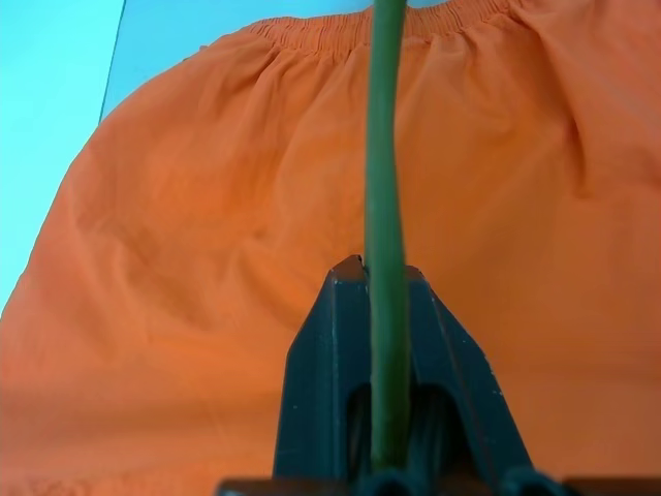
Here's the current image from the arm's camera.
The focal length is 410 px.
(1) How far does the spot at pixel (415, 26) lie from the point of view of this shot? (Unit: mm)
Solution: approximately 206 mm
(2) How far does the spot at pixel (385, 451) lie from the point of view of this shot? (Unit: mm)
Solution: approximately 61 mm
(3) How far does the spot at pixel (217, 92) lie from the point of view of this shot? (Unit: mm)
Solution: approximately 209 mm
